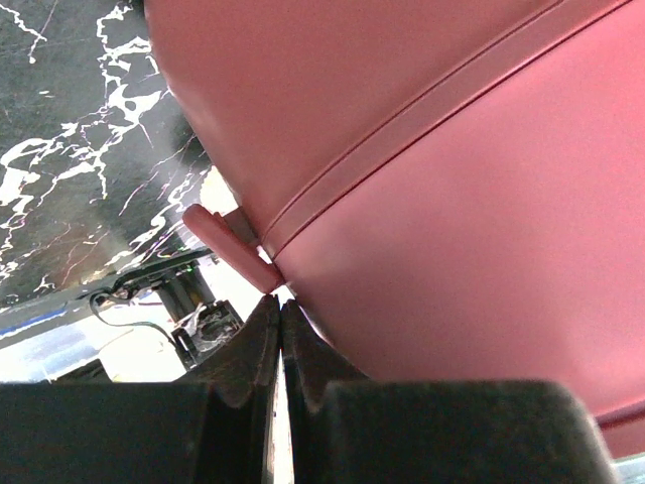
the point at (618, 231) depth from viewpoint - 2.8in.
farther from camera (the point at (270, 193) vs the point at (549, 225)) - The point at (270, 193).
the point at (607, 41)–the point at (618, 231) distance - 1.1in.
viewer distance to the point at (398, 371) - 3.8in.
